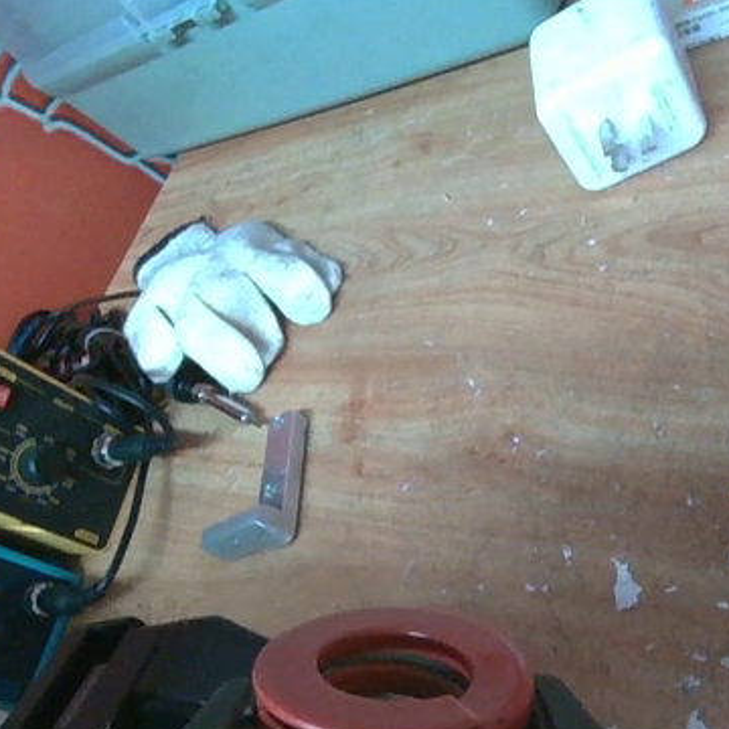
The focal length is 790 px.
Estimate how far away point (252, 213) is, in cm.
54.1
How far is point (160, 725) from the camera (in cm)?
12.0
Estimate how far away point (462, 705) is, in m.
0.080
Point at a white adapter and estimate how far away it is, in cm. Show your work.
Pixel: (620, 106)
Edge pixels: (575, 4), (651, 165)
Span in pixels = sqrt((651 - 575)^2 + (165 - 4)^2) = 178 px
Actual span ≈ 7.5 cm
Depth = focal length * actual span / span in pixels = 790 * 7.5 / 178 = 33.3 cm
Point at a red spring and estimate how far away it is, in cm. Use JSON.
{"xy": [393, 711], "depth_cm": 7.9}
